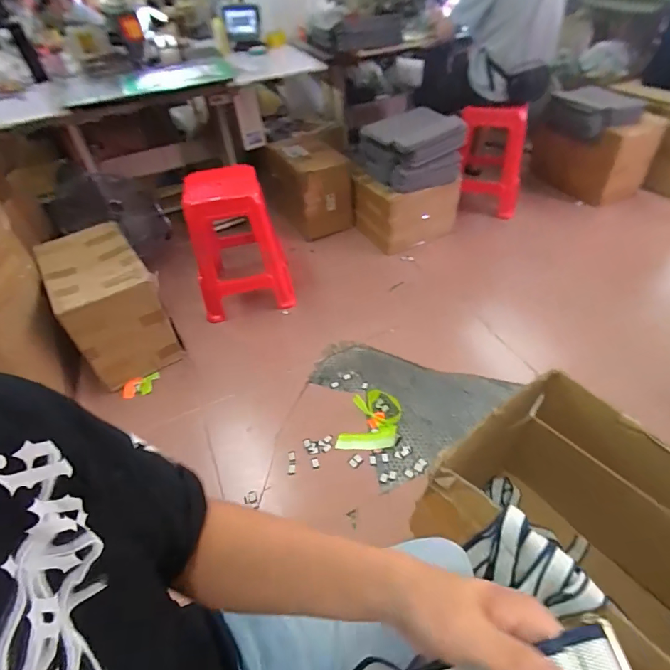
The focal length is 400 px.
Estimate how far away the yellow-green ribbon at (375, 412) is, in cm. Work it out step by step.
Opposite edges: (336, 438), (398, 438)
Real size ≈ 21.5 cm
Size in pixels = 398 - 336 = 62 px
Distance from the camera = focal length × real size / size in pixels = 400 × 21.5 / 62 = 138.7 cm
